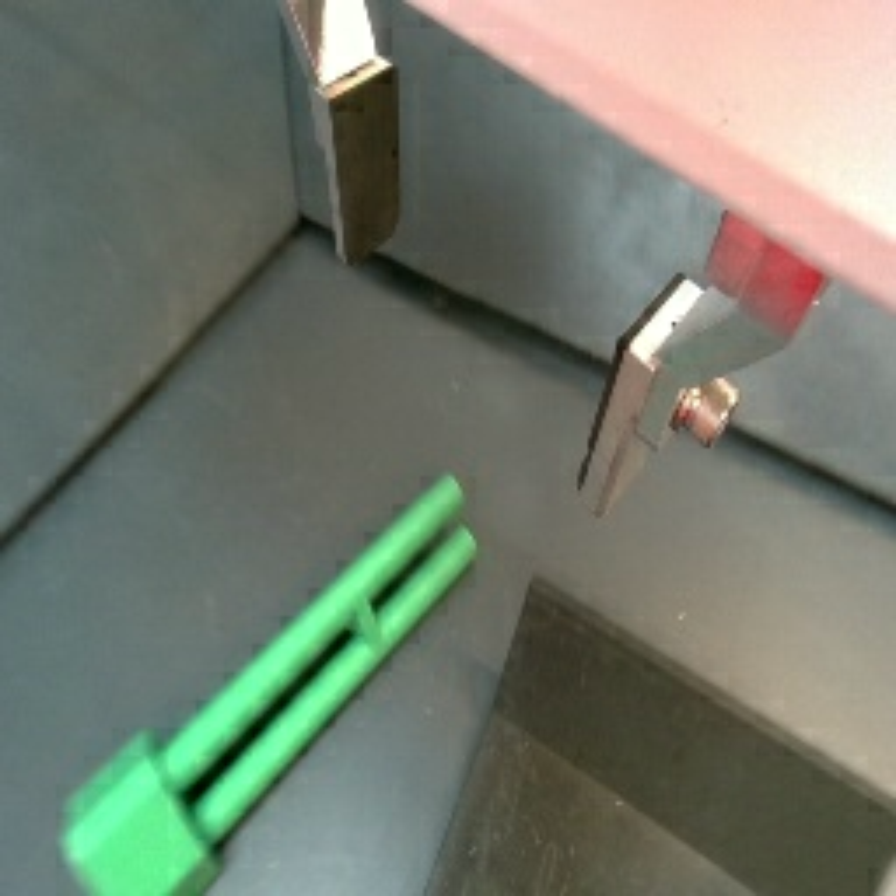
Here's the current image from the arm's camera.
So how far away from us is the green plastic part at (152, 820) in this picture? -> Depth: 15.8cm.
